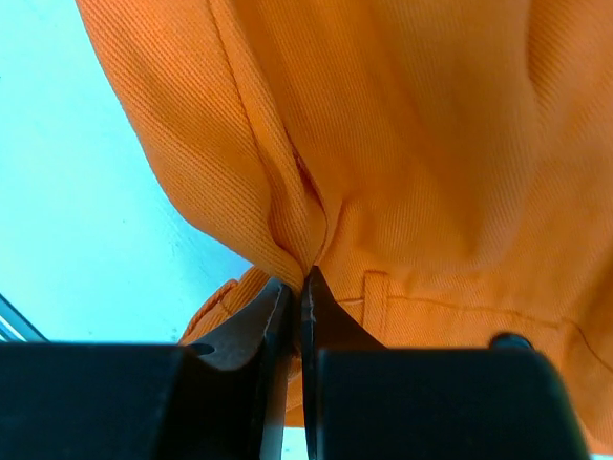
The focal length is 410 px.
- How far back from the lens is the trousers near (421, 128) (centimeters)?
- Depth: 16.9 cm.
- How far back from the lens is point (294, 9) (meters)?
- The depth is 0.160 m.
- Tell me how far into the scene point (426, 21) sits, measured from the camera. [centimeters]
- Close to 14.6 cm.
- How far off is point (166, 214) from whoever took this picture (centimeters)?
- Maybe 22.9 cm.
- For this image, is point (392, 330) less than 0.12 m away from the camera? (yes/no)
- no
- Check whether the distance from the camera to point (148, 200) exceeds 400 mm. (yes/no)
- no
